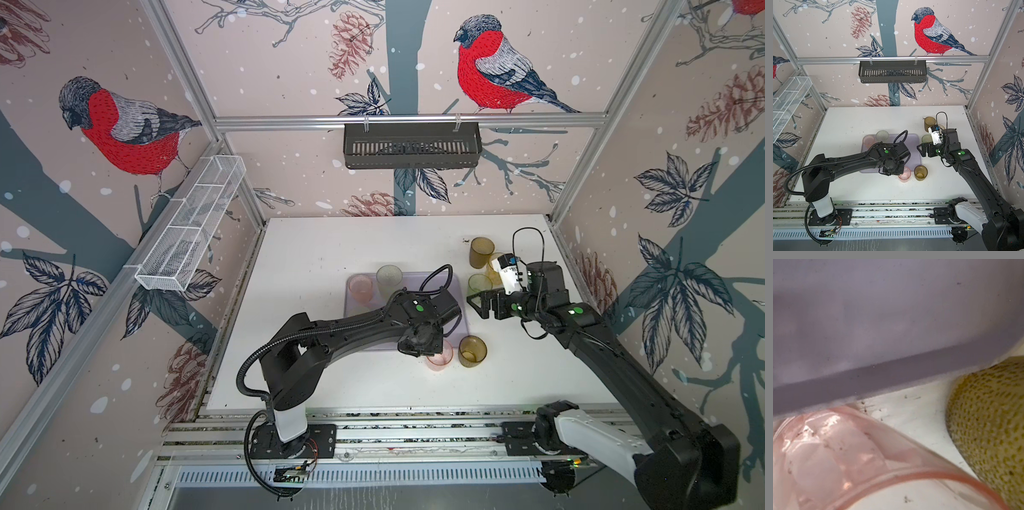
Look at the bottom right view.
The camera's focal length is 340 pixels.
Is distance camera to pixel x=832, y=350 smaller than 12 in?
Yes.

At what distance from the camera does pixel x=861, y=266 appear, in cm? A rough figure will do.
About 14 cm.

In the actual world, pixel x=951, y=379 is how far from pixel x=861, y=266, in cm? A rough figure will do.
About 7 cm.

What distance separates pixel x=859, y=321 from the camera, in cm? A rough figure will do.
About 15 cm.

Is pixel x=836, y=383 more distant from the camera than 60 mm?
Yes.

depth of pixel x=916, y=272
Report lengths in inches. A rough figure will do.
About 6 in.

